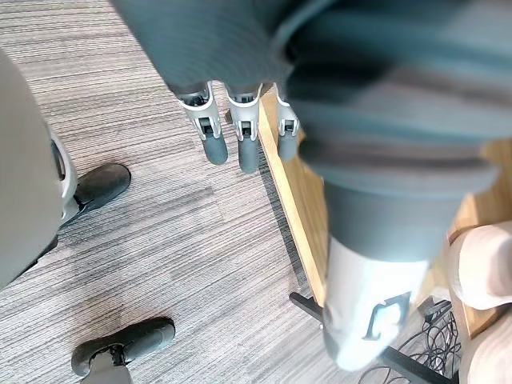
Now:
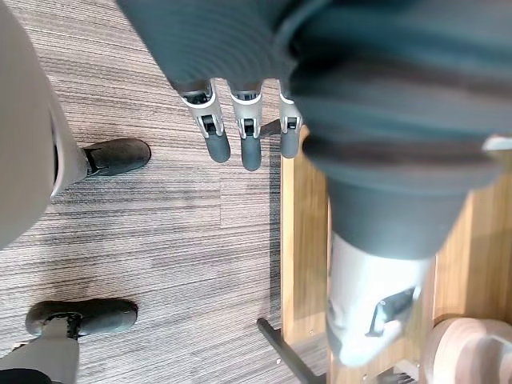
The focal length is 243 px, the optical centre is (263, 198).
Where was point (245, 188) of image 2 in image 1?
[235, 177]
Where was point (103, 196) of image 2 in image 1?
[100, 229]
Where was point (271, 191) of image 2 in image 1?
[261, 171]
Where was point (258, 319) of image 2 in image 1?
[290, 294]
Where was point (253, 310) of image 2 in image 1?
[282, 288]
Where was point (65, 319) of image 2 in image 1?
[107, 352]
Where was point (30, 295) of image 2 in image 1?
[68, 342]
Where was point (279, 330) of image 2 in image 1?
[312, 298]
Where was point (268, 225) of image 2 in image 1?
[269, 205]
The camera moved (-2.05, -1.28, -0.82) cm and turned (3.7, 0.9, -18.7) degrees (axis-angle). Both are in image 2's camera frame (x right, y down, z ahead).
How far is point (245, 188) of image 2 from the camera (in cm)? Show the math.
Match in image 1: (235, 177)
Lens distortion: small
Without the rotation = (235, 177) rotated by (-3.7, -0.9, 18.7) degrees = (237, 184)
Shift in x = 237 - 245 = -8 px, too small to triangulate
Depth by eye ≈ 63.9 cm
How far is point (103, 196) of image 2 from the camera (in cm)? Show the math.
Match in image 1: (100, 229)
Lens distortion: small
Without the rotation = (100, 229) rotated by (-3.7, -0.9, 18.7) degrees = (90, 190)
Shift in x = 90 - 103 = -13 px
Pixels from centre = 90 - 263 = -173 px
Depth = (focal length · move right - pixels from centre · move ahead) / shift = (243 · (-2.05) - (-173) · (-0.82)) / (-13) = (-498.15 - 141.86) / (-13) = -640.01 / (-13) = 49.2 cm
